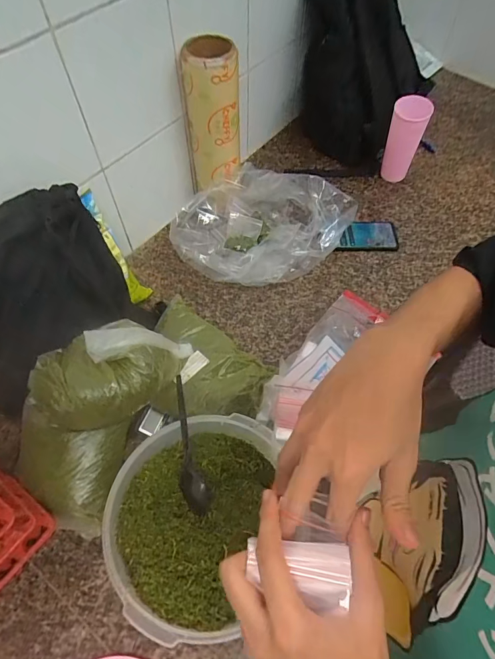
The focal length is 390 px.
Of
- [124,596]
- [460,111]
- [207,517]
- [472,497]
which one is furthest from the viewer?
[460,111]

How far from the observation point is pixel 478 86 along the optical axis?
3.922 feet

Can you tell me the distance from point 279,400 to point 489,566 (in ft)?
1.266

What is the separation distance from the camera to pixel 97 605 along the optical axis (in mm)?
514

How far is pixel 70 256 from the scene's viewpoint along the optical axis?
56.6 centimetres

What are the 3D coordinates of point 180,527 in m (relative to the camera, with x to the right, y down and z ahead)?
(-0.072, 0.213, 0.419)

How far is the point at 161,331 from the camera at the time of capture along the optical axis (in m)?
0.645

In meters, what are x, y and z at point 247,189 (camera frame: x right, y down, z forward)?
(-0.001, -0.292, 0.816)

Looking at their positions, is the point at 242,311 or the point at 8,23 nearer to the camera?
the point at 8,23

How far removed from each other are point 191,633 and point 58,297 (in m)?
0.464

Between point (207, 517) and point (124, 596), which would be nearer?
point (124, 596)

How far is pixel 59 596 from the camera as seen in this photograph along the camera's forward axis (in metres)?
0.520

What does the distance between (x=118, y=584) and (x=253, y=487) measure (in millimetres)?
162

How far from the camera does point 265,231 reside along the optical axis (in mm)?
874

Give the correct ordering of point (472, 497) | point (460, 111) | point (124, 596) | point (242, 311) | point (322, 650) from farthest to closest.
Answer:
1. point (460, 111)
2. point (242, 311)
3. point (124, 596)
4. point (472, 497)
5. point (322, 650)

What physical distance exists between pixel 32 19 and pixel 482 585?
0.722 m

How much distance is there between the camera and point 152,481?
0.441 m

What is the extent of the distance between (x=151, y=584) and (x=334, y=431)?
9.99 inches

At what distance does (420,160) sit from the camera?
3.273 ft

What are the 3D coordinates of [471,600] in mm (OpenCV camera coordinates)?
(141, 171, 247)

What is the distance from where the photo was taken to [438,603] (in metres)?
0.277

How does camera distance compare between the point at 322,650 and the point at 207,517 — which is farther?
the point at 207,517

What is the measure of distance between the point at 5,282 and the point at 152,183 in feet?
1.155
